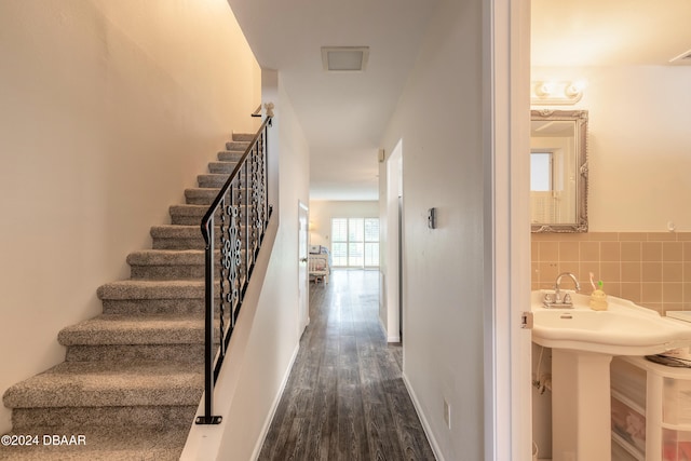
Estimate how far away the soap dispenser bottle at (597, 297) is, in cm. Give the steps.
Endpoints: (598, 280), (598, 310)
Physical size: about 17.1 cm
Size in pixels = 310 - 280 = 30 px
Focal length: about 290 px
Depth = focal length * physical size / size in pixels = 290 * 17.1 / 30 = 165.3 cm
